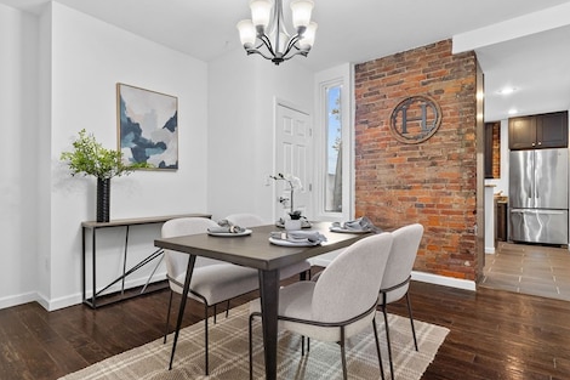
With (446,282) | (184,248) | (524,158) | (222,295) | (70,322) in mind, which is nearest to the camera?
(184,248)

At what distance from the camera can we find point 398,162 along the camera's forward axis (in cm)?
423

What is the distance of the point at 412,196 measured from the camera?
162 inches

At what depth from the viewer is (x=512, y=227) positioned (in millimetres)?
6811

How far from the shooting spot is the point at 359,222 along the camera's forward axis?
241cm

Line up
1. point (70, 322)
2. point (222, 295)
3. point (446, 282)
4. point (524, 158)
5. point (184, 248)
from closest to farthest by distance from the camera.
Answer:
point (184, 248) < point (222, 295) < point (70, 322) < point (446, 282) < point (524, 158)

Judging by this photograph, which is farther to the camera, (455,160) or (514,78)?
(514,78)

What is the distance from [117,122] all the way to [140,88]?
47 cm

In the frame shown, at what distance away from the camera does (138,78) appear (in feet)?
11.5

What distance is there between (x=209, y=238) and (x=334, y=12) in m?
2.42

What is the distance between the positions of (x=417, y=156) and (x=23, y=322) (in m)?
4.14

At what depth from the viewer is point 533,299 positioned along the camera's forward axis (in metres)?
3.37

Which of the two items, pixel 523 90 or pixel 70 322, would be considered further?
pixel 523 90

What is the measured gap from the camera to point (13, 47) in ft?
9.32

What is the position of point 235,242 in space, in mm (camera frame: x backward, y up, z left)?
(-1844, -285, 275)

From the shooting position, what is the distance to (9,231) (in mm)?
2804

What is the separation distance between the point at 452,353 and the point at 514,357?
364 millimetres

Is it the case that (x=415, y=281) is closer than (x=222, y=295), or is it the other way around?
(x=222, y=295)

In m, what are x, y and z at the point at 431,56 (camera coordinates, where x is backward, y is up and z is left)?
(-3.98, 1.50, -1.62)

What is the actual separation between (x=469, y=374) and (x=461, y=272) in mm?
1961

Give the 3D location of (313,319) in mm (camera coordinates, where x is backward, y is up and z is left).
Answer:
(-1466, -555, -115)

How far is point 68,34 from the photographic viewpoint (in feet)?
9.56

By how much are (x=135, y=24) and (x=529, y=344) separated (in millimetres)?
4187
